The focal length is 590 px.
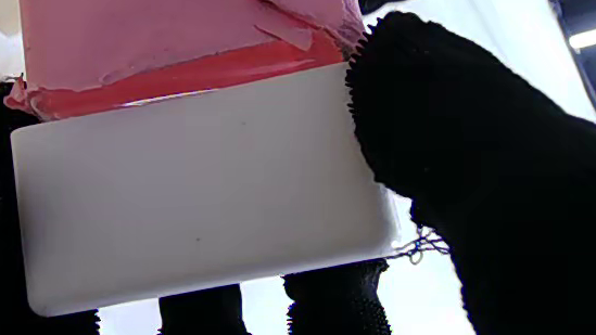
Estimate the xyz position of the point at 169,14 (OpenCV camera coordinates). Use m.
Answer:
(-0.023, -0.028, 0.103)

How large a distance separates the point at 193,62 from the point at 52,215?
0.118 ft

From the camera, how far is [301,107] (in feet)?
0.33

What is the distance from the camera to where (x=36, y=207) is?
0.312 feet

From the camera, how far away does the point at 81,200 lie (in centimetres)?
9.6

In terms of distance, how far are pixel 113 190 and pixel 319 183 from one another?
34 mm

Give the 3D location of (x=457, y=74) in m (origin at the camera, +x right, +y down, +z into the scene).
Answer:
(0.021, -0.013, 0.084)

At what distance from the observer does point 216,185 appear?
98mm

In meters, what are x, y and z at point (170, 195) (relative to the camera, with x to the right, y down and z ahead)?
(-0.021, 0.005, 0.098)

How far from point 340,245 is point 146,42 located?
1.91 inches

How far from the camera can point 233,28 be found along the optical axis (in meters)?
0.11

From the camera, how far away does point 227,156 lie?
9.9 cm

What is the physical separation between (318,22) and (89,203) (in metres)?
0.05

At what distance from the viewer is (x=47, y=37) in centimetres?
10.2

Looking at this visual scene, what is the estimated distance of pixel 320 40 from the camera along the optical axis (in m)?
0.11

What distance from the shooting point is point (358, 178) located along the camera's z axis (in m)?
0.10
